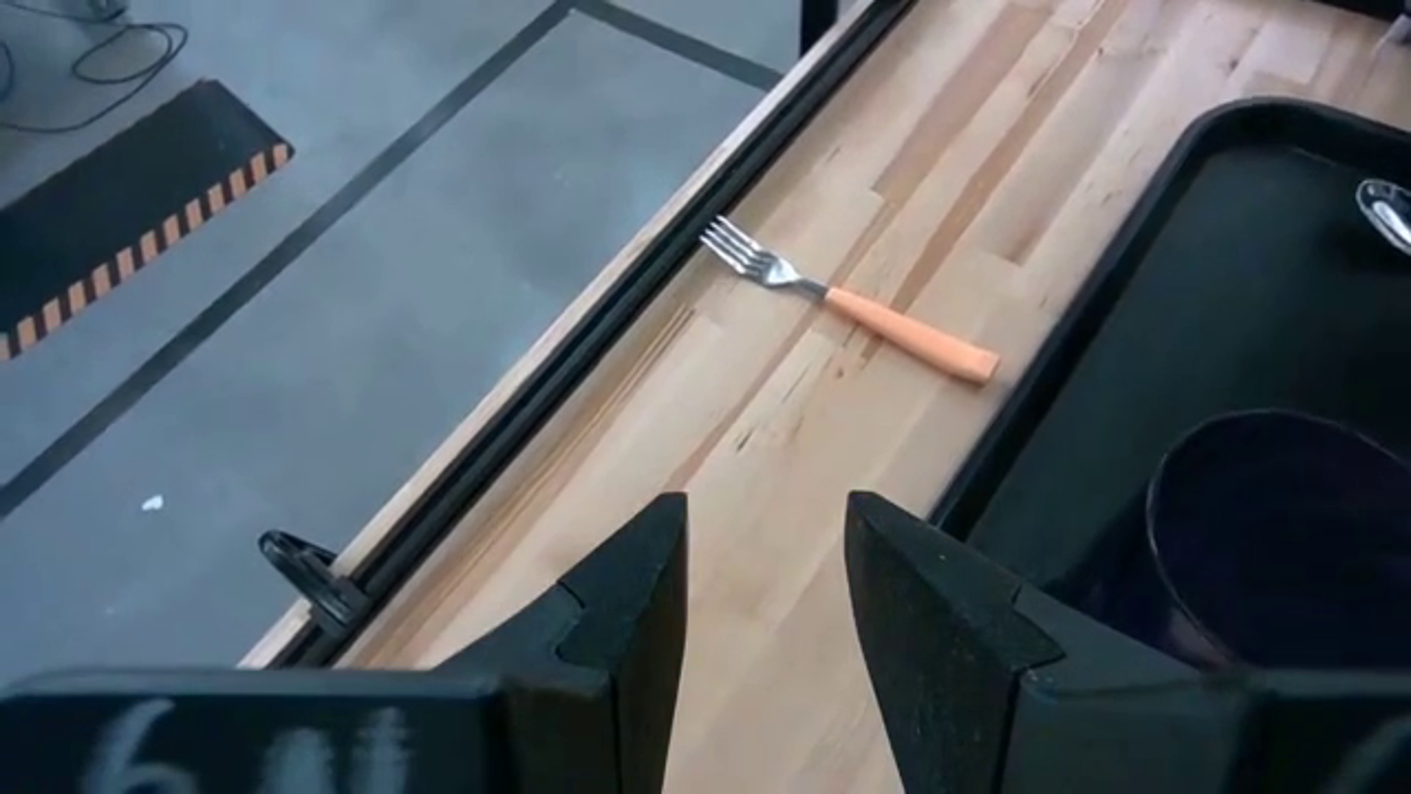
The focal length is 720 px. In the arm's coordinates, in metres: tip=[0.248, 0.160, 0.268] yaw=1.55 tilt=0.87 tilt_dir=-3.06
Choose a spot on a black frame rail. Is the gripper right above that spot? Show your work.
Black frame rail: pixel (360, 592)
Spot straight below the gripper: (805, 721)
Offset right in the image ≈ -0.231 m
Offset up in the image ≈ 0.063 m
Image right, in the arm's axes = (cos(yaw), sin(yaw)) = (cos(1.55), sin(1.55)) = (0.021, 1.000)
Image up, in the arm's axes = (-sin(yaw), cos(yaw)) = (-1.000, 0.021)
Move = offset right × image right + offset up × image up = -0.231 × (0.021, 1.000) + 0.063 × (-1.000, 0.021) = (-0.068, -0.230) m
New position = tip + move = (0.248, 0.160) + (-0.068, -0.230) = (0.180, -0.070) m
Distance to move = √((-0.068)² + (-0.230)²) = 0.240 m
Lined up (within 0.02 m)? 0.240 ≥ 0.02, so no
